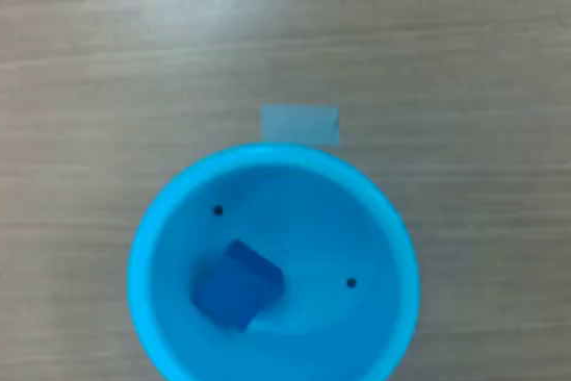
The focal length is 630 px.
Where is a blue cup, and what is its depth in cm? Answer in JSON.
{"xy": [316, 351], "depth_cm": 26.7}
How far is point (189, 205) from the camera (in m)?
0.237
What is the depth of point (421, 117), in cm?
27.1
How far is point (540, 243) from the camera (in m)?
0.283
